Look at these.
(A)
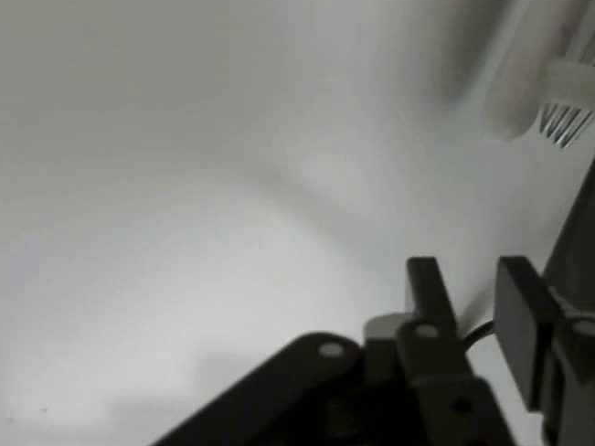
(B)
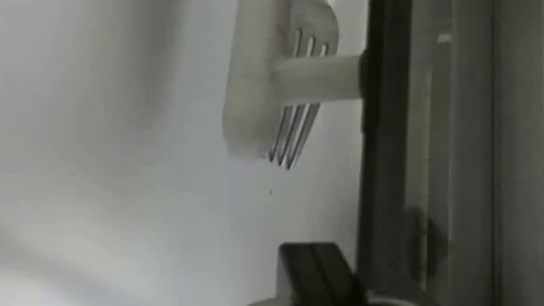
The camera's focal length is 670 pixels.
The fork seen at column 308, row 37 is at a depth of 25.4 centimeters.
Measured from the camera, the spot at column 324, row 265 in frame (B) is 15.4 centimeters away.
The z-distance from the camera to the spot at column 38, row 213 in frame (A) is 16.0 centimeters.
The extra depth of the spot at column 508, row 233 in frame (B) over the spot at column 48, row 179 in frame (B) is 14.6 centimeters.
